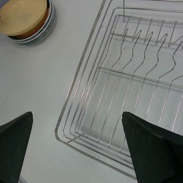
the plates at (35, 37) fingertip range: 436 millimetres
